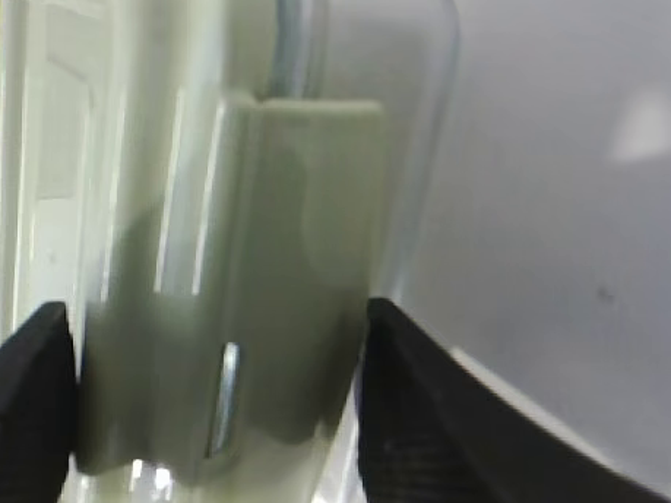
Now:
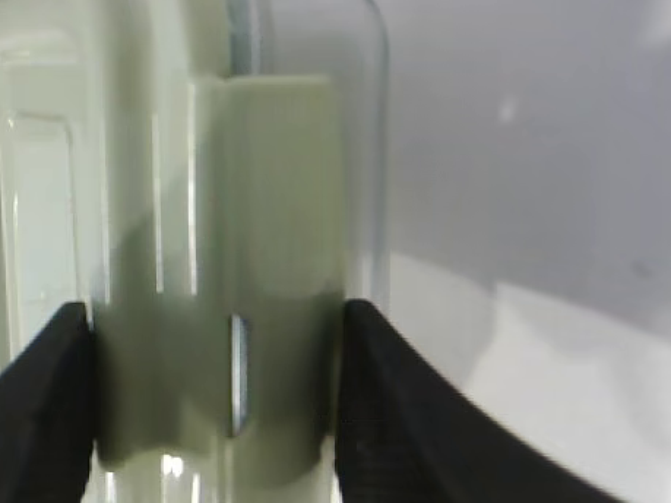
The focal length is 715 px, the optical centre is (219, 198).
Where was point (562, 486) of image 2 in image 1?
on the gripper
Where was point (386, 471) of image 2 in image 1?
on the gripper
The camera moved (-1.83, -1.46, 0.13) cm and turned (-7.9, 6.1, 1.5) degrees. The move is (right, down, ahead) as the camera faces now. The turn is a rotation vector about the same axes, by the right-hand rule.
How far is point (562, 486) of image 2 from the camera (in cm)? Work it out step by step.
Match in image 1: it moves with the camera, so can't triangulate
Depth ≈ 7.0 cm
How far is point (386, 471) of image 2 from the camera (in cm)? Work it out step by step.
Match in image 1: it moves with the camera, so can't triangulate
Depth ≈ 8.8 cm
